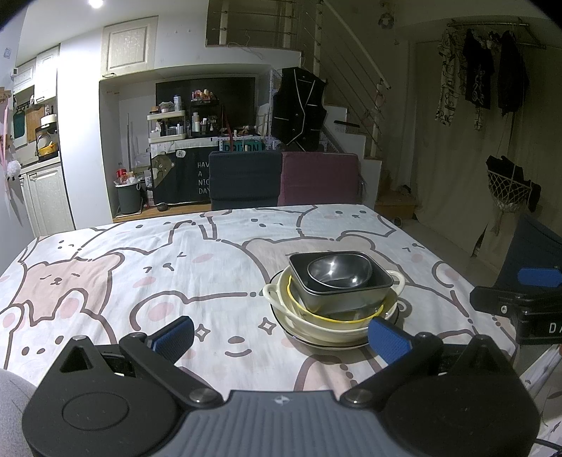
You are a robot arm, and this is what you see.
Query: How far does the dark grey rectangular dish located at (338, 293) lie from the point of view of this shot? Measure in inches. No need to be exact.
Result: around 13 in
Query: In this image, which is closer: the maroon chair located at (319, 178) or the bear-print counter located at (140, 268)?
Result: the bear-print counter
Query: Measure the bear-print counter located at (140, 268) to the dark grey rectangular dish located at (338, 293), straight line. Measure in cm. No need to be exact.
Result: around 43 cm
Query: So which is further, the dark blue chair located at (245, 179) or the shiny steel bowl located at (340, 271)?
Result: the dark blue chair
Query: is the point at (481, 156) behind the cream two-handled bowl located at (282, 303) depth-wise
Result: yes
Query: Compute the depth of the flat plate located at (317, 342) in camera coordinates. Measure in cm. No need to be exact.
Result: around 33 cm
